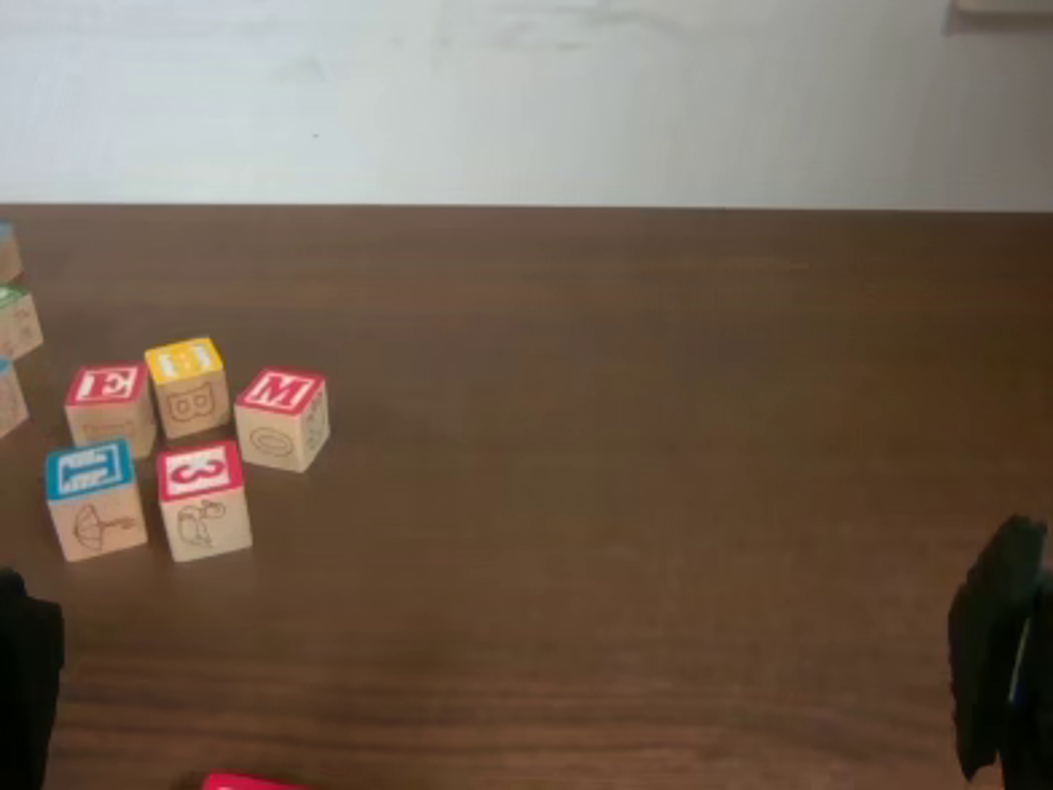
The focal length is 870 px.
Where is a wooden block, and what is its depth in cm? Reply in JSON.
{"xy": [286, 401], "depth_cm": 36.9}
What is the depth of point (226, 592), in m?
0.317
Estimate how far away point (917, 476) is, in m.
0.375
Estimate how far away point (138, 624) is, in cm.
30.4
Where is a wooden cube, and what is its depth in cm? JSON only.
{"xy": [95, 506], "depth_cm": 32.3}
